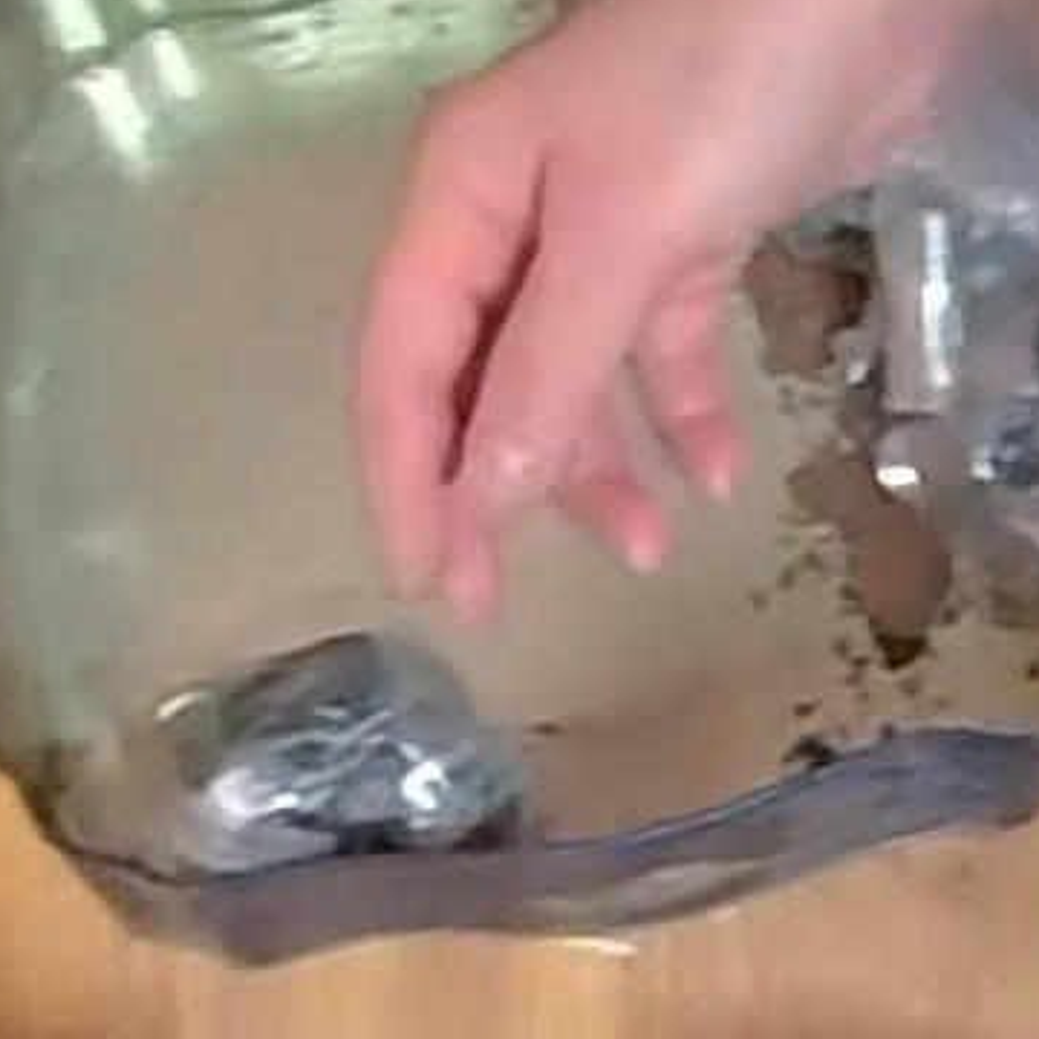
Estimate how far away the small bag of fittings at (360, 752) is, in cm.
45.9
